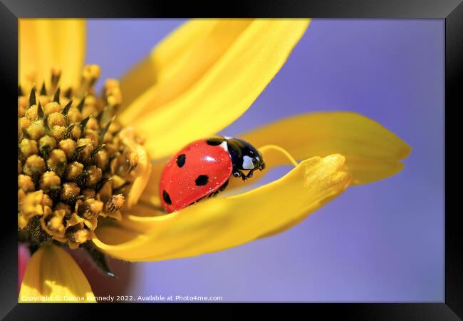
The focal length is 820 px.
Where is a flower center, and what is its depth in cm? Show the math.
Pixel: (70, 160)
Opposite edges: (60, 242), (86, 66)
Apparent size = sqrt((86 - 60)^2 + (242 - 66)^2) = 178 px
True size: about 1.2 cm
Depth = focal length * true size / apparent size = 820 * 1.2 / 178 = 5.5 cm
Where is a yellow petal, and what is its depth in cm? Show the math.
Pixel: (232, 215)
Opposite edges: (104, 251), (350, 178)
Apparent size = sqrt((350 - 104)^2 + (251 - 178)^2) = 257 px
True size: about 1.5 cm
Depth = focal length * true size / apparent size = 820 * 1.5 / 257 = 4.8 cm
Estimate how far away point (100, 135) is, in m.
0.06
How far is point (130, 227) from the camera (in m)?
0.06
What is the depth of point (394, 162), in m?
0.06
